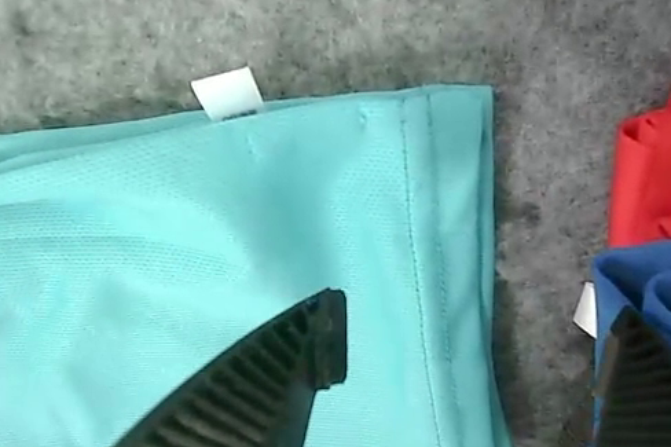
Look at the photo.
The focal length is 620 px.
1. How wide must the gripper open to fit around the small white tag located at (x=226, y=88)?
around 1.6 cm
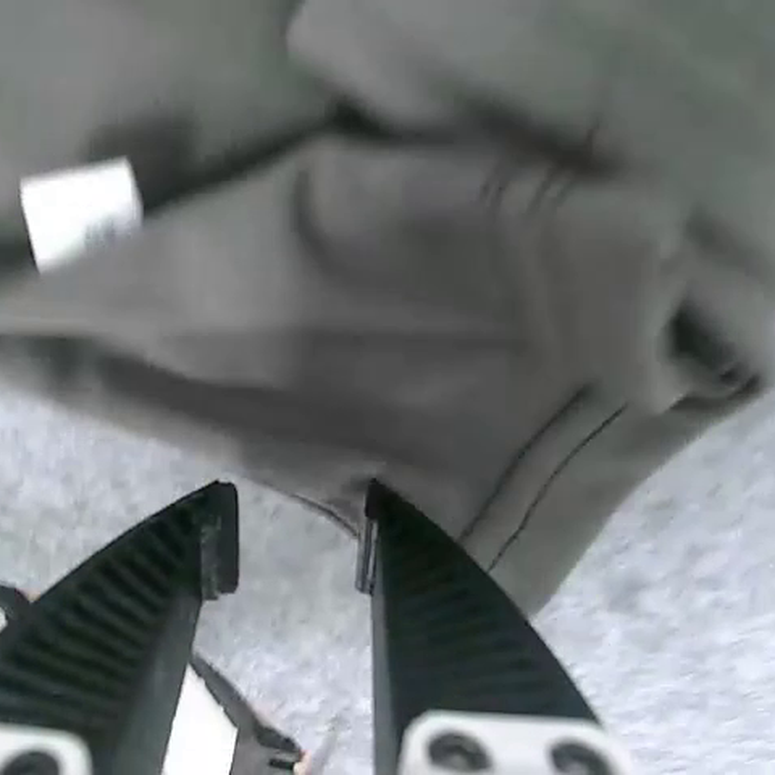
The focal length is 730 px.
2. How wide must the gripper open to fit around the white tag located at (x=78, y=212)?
around 1.4 cm
